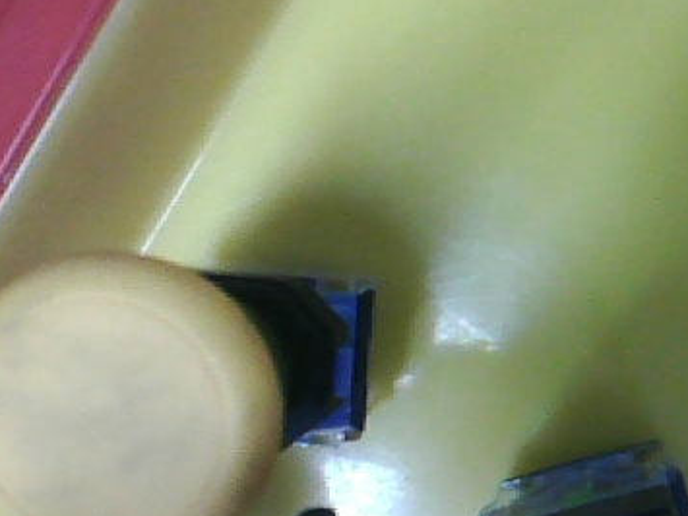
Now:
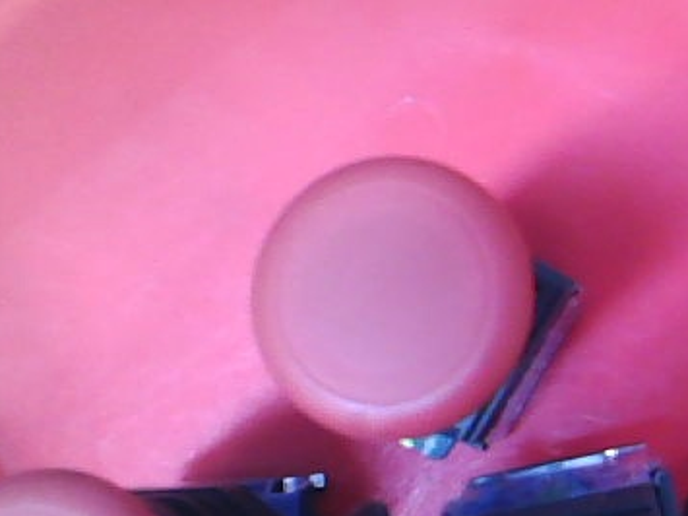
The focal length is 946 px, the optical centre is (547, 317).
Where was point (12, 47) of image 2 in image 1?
out of view
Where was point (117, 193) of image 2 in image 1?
out of view
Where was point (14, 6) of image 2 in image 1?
out of view
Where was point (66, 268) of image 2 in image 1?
out of view
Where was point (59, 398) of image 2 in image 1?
out of view
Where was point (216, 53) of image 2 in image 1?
out of view
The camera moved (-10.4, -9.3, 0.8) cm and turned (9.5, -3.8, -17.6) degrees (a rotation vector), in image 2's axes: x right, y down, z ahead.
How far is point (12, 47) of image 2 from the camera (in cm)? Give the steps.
Same point in image 1: out of view, so can't triangulate
Depth ≈ 21.7 cm
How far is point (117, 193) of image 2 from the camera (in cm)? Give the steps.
Same point in image 1: out of view, so can't triangulate
Depth ≈ 21.0 cm
